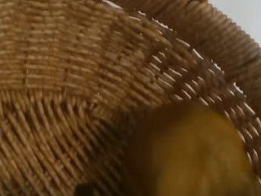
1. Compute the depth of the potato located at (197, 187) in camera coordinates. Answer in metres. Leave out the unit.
0.201
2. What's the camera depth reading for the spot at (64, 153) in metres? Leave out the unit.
0.240
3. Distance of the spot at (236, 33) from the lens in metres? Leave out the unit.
0.213
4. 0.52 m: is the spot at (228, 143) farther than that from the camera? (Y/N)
N
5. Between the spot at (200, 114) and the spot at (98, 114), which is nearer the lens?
spot at (200, 114)
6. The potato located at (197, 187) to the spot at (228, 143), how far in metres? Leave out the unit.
0.025
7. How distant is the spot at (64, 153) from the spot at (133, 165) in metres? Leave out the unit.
0.042
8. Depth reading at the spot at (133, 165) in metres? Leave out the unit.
0.219
